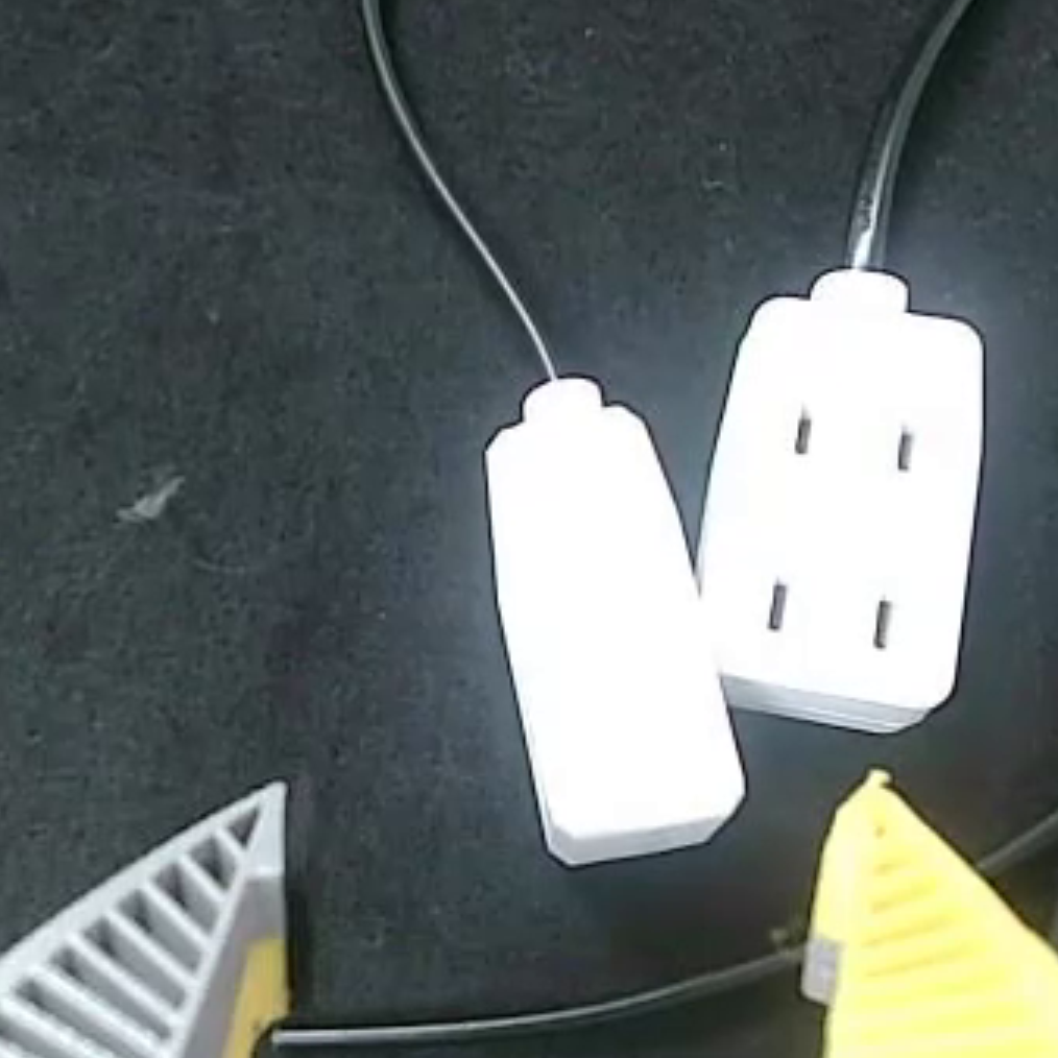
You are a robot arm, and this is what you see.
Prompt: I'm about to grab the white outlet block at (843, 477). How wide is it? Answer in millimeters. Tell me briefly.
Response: 29 mm wide.

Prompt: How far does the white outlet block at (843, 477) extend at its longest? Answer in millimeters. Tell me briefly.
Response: Looks like 55 mm.

